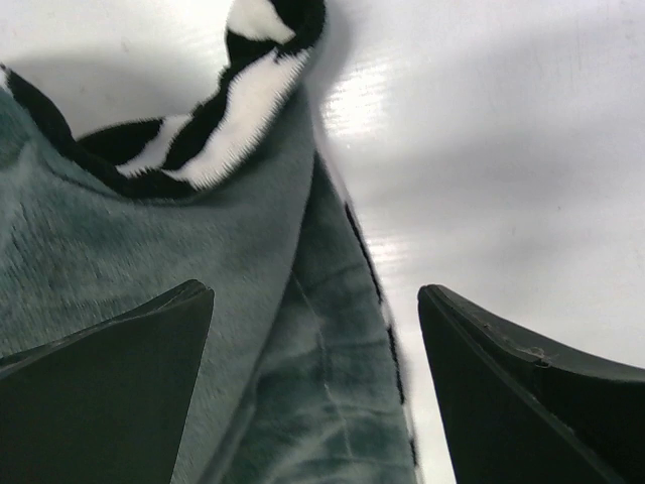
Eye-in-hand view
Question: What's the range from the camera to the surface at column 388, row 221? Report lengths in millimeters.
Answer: 214 mm

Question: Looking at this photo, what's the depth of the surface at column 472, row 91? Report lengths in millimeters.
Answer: 186 mm

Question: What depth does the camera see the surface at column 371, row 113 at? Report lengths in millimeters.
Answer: 198 mm

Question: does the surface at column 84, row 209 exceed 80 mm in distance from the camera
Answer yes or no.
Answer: yes

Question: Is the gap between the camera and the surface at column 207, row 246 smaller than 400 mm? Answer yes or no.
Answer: yes

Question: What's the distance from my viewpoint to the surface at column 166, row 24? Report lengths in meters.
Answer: 0.200 m

